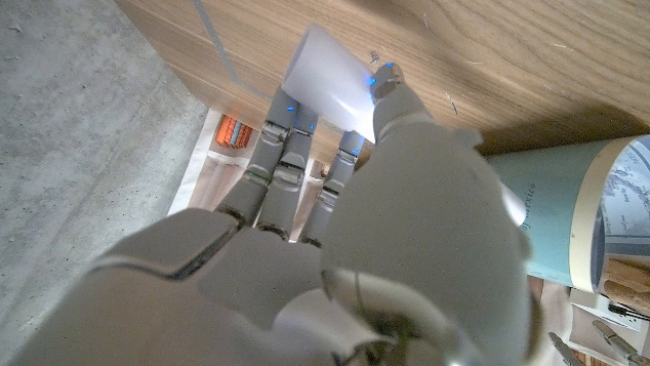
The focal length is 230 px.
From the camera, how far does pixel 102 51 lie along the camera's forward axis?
44.9cm

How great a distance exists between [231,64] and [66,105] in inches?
12.05

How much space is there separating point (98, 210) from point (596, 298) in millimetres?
1343

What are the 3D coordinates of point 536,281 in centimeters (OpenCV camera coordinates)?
(66.5, 28.6, 69.4)

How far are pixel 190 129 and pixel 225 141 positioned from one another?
12.5cm

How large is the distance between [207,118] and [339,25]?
641 mm

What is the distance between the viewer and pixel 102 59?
0.454 meters

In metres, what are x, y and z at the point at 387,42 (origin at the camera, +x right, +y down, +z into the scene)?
(0.066, -0.137, 0.245)

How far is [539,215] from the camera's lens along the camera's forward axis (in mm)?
212

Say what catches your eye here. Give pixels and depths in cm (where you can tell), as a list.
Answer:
- map-printed tube (571, 213): 19.3 cm
- white cylinder (327, 82)

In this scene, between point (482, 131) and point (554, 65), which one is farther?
point (482, 131)

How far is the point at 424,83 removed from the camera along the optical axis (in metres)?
0.269

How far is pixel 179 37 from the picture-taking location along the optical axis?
1.441ft

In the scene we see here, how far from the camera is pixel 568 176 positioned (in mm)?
202

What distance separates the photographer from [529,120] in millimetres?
248

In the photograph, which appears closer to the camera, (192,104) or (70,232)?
(70,232)

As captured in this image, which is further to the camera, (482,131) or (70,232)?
(70,232)

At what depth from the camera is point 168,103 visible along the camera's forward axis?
2.097 ft
